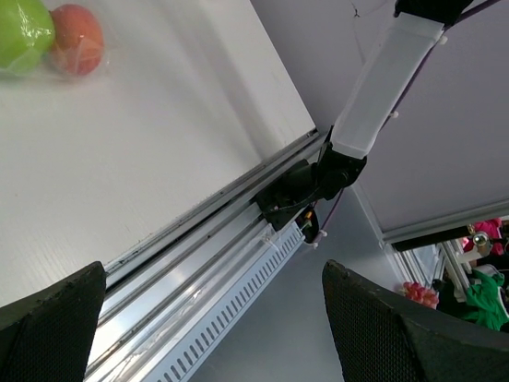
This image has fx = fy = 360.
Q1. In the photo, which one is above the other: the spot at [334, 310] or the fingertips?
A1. the fingertips

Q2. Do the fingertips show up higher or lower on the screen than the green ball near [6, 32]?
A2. lower

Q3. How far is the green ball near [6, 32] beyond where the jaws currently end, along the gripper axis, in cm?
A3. 26.5 cm

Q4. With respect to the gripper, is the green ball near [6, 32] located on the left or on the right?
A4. left

